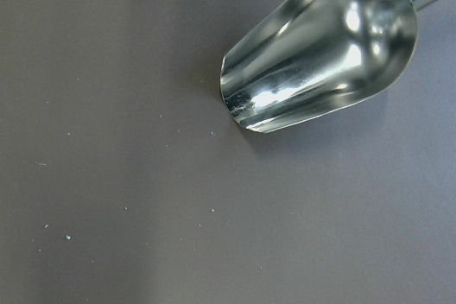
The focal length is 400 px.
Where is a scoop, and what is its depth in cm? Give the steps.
Position in the image: (317, 62)
Edges: (219, 85), (415, 17)
Size in pixels = √((415 - 219)² + (85 - 17)²) = 207 px
Physical size ≈ 14.9 cm
Depth = focal length · physical size / size in pixels = 400 · 14.9 / 207 = 28.8 cm
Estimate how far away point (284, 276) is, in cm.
32.9
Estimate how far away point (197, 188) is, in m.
0.326
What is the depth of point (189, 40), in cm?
32.5
